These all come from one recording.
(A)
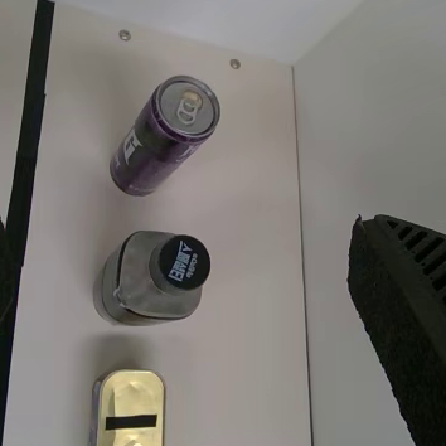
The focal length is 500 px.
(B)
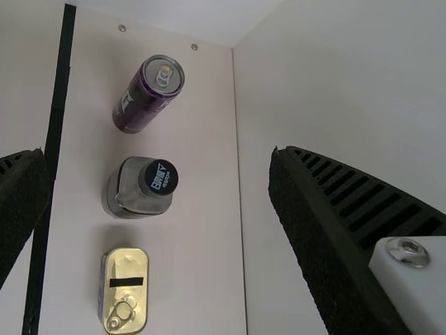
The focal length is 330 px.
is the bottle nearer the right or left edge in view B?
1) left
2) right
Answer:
1
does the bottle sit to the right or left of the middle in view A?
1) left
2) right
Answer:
1
